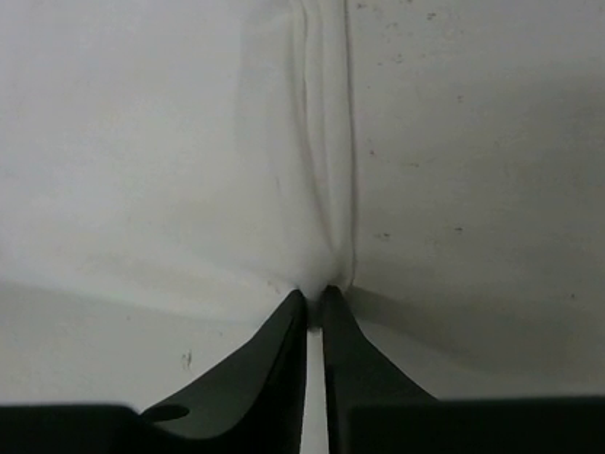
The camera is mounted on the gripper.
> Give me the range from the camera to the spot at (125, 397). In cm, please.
Roughly 23.3 cm from the viewpoint.
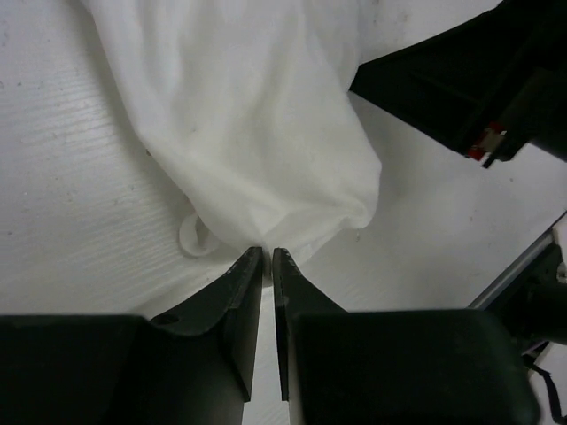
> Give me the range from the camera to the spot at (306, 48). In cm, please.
Roughly 17.3 cm from the viewpoint.
